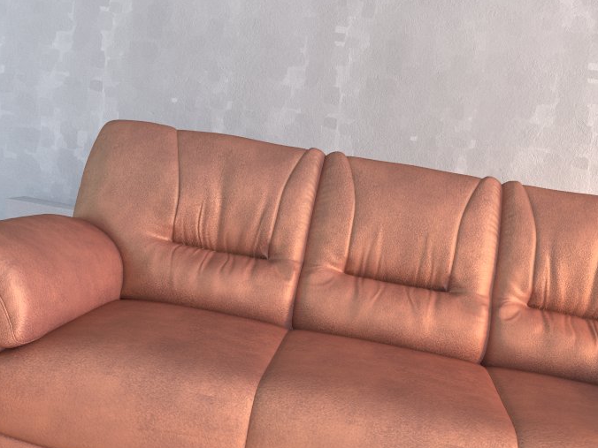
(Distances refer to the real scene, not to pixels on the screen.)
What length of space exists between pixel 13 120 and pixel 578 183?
2.47m

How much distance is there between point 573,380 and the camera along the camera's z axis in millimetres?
2189

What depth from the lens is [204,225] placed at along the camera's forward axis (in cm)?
238

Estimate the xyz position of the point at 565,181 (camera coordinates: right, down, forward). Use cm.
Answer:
(110, -18, 326)

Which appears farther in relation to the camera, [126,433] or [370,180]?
[370,180]

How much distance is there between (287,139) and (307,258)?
1126 millimetres

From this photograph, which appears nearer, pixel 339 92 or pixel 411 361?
pixel 411 361

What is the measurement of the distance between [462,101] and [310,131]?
65 cm

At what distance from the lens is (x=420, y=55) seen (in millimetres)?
3278

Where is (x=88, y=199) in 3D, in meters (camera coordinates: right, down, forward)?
(-0.66, -0.08, 2.43)

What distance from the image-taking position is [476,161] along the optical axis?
3292 mm

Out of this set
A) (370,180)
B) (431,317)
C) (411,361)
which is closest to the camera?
(411,361)

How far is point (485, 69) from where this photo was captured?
10.7 ft

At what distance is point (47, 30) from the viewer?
11.3ft

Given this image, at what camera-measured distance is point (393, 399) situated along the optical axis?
5.67 ft

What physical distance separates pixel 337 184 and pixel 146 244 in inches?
23.8

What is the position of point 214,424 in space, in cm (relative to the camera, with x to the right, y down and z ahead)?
(-18, 42, 168)

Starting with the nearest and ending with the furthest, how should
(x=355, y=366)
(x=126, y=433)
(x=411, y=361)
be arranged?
(x=126, y=433)
(x=355, y=366)
(x=411, y=361)

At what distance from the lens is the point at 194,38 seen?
3377mm

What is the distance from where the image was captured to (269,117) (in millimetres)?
3370

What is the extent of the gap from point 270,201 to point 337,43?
1207mm

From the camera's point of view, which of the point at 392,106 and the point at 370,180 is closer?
the point at 370,180

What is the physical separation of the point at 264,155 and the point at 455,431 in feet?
3.65
